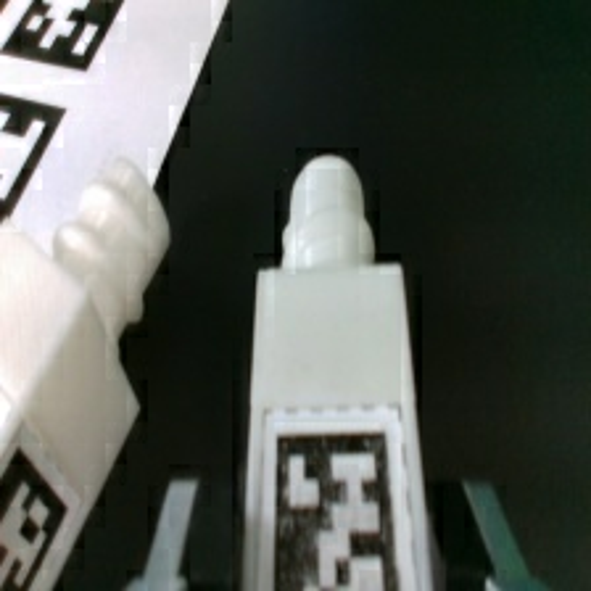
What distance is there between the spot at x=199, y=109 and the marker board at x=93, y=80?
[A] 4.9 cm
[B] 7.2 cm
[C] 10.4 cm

A

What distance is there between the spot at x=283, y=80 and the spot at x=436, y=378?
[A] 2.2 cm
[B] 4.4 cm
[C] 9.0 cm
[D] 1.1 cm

C

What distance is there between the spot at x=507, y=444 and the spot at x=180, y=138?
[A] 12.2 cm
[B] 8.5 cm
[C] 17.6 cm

A

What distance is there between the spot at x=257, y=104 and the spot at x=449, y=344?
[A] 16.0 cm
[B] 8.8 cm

B

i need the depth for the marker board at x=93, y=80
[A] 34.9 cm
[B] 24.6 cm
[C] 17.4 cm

C

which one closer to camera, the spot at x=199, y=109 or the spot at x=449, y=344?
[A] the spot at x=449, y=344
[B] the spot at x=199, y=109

A

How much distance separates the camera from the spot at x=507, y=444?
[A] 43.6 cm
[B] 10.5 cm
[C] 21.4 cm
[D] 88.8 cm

B

